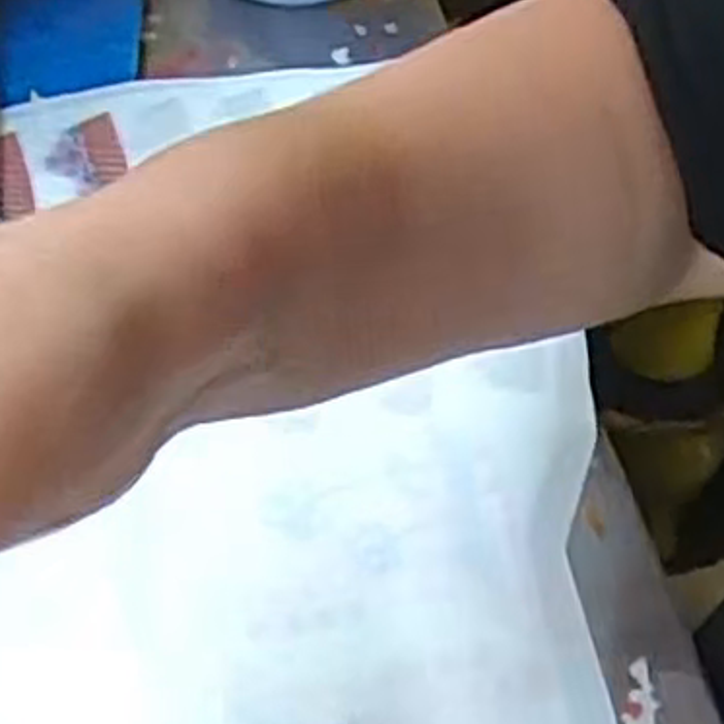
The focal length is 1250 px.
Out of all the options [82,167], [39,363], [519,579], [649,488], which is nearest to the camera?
[39,363]

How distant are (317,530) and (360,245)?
7.83 inches

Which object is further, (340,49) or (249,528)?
(340,49)

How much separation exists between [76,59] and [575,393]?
1.115 ft

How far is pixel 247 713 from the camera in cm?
39.5

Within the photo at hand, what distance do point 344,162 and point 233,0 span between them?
429 mm

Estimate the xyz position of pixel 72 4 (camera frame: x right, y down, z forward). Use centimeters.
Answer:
(-15.3, -18.9, 64.3)

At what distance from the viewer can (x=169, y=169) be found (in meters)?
0.220

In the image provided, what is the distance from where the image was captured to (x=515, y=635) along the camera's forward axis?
40.8 cm

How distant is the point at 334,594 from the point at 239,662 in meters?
0.038

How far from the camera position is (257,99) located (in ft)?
1.978

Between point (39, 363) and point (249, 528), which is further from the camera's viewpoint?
point (249, 528)

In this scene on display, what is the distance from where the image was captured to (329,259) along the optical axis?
0.249 metres

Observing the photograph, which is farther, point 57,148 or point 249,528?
point 57,148

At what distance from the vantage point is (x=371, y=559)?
42.8 cm

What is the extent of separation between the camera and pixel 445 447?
0.451 meters

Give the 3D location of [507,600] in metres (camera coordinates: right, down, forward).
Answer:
(0.048, 0.078, 0.417)

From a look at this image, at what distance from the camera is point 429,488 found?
0.442 meters

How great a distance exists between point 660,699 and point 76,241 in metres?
0.262

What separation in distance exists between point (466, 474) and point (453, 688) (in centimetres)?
7.8

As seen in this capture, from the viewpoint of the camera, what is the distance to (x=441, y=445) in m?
0.451

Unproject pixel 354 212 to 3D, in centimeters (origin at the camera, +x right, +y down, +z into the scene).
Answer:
(-0.2, -3.1, 25.3)

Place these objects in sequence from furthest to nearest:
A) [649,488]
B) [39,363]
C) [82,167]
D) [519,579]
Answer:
[649,488] > [82,167] > [519,579] > [39,363]
